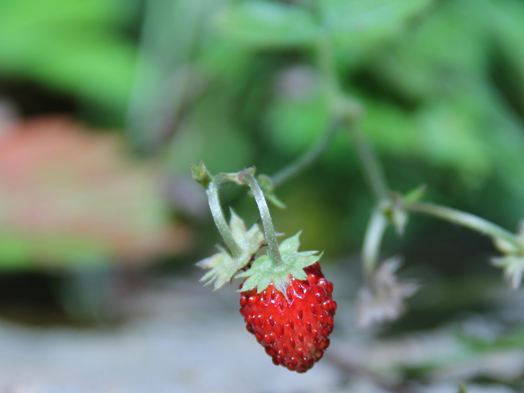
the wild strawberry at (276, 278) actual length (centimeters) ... 3
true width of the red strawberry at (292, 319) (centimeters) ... 1
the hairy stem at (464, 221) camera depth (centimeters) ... 13
